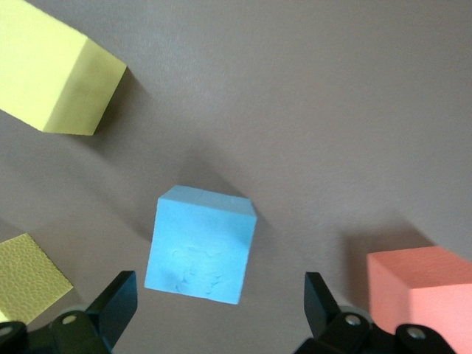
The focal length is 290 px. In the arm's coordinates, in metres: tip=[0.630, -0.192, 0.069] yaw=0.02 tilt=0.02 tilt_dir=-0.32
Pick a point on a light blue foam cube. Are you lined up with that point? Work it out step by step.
Light blue foam cube: at (200, 245)
Where the gripper would land: (221, 277)
Error right in the picture: about -0.013 m
Error up in the picture: about 0.021 m
Picture right, in the arm's axes = (cos(yaw), sin(yaw)) = (cos(0.02), sin(0.02)) = (1.000, 0.020)
Picture up, in the arm's axes = (-sin(yaw), cos(yaw)) = (-0.020, 1.000)
Move = error right * picture right + error up * picture up = -0.013 * (1.000, 0.020) + 0.021 * (-0.020, 1.000) = (-0.013, 0.021) m
Target = tip + move = (0.630, -0.192) + (-0.013, 0.021) = (0.617, -0.171) m
Distance to move = sqrt((-0.013)^2 + 0.021^2) = 0.025 m
Lined up (within 0.02 m)? 0.025 >= 0.02, so no
